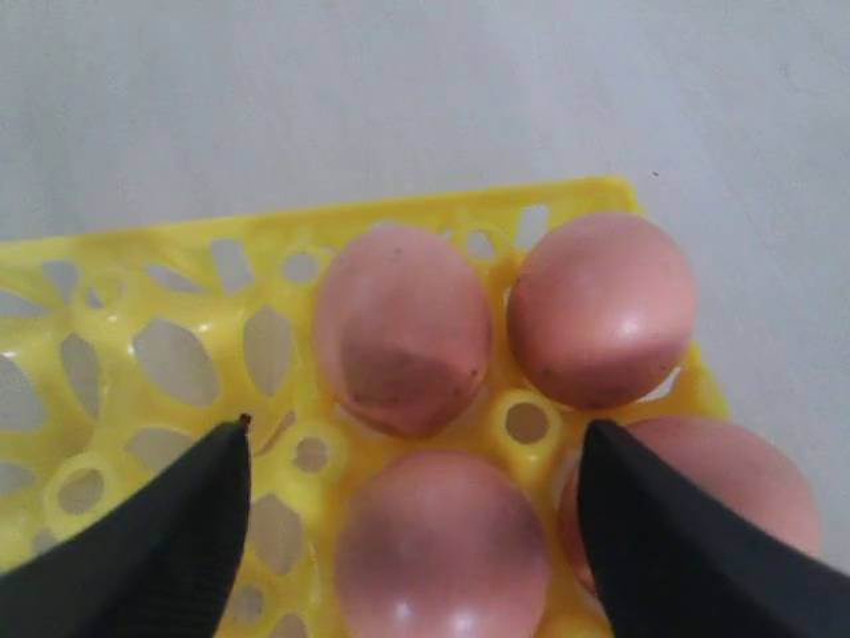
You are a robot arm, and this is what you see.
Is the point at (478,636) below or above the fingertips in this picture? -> The point at (478,636) appears below the fingertips in the picture.
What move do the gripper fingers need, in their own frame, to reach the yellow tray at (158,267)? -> Should be 0.073 m left, 0.014 m up and 0.074 m forward.
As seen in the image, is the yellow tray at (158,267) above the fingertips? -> Yes.
